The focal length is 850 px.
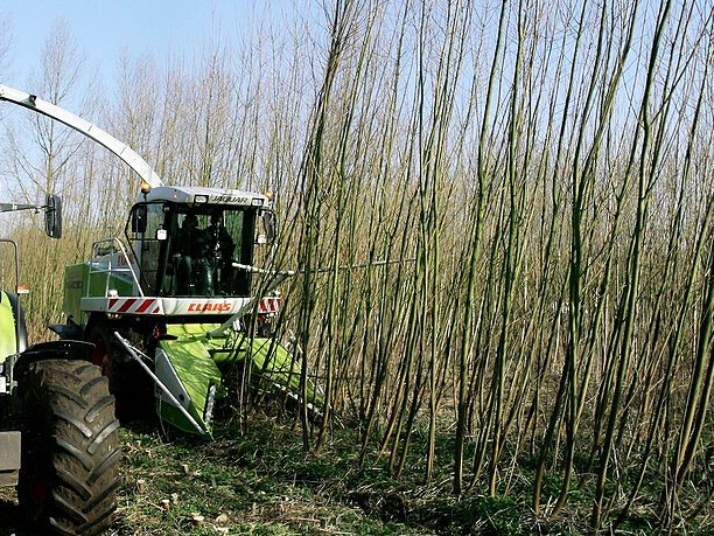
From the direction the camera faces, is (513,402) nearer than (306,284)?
Yes

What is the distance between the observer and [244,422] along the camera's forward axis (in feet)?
21.2

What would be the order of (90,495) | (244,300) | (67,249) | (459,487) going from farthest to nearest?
(67,249)
(244,300)
(459,487)
(90,495)

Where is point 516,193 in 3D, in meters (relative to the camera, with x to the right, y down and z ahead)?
(0.86, -0.40, 4.71)

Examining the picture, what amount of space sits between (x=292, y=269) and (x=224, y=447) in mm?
1508

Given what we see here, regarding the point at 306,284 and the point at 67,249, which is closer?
the point at 306,284

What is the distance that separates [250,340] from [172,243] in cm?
198

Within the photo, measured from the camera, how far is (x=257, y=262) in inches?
307

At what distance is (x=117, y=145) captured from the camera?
30.4 feet

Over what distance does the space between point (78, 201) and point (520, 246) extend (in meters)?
11.0

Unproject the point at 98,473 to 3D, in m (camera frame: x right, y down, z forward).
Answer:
(-1.21, 0.96, 3.88)

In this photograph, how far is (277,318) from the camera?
6.61 m

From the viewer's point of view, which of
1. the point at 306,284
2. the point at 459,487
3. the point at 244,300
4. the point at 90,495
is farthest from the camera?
the point at 244,300

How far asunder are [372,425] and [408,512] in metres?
0.96

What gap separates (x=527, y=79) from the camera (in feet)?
15.4

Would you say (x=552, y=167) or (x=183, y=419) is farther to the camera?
(x=183, y=419)

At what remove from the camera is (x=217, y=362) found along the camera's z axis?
7.17 metres

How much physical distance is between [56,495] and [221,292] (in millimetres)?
4192

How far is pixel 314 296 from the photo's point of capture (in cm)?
614

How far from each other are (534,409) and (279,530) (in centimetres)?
157

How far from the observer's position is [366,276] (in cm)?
577

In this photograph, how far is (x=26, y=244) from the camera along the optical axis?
15.0m

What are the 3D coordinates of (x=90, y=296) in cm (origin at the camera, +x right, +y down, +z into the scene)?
(-282, 29, 882)
